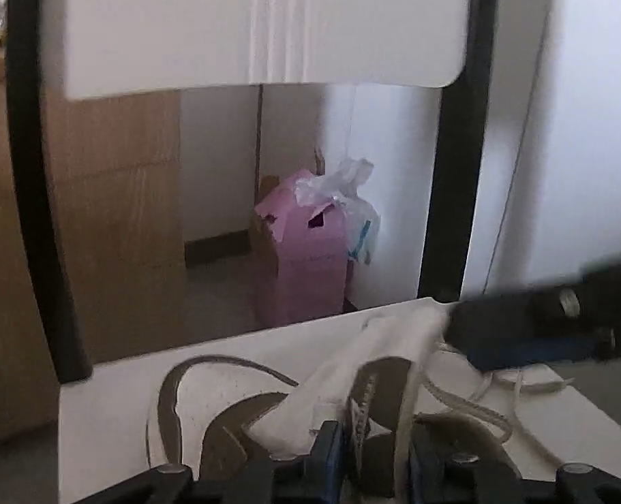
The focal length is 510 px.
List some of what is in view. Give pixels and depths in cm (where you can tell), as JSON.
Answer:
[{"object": "white chair seat", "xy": [108, 445], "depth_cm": 27.8}, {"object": "white tongue", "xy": [380, 349]}, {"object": "pink box", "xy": [305, 254], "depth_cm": 88.5}]

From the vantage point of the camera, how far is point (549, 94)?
529 millimetres

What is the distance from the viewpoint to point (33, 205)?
0.920 feet

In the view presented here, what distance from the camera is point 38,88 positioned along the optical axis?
0.854ft

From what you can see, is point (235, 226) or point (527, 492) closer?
point (527, 492)

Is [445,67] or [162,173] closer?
[445,67]

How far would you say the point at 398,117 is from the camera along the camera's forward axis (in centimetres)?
77.7

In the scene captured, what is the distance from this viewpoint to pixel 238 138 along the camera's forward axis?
1.188 m

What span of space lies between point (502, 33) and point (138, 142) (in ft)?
1.572

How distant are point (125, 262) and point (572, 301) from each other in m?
0.649

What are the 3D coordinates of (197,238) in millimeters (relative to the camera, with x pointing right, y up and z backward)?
(-279, 38, -1241)

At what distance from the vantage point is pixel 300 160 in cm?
106.0

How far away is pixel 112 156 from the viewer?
2.032ft

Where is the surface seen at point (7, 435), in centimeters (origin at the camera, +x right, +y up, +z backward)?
(-50.3, -27.5, -68.5)

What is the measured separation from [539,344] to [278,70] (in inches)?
9.68

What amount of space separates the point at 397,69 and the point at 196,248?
956 millimetres

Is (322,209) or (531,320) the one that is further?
(322,209)

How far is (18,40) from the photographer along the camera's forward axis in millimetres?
244
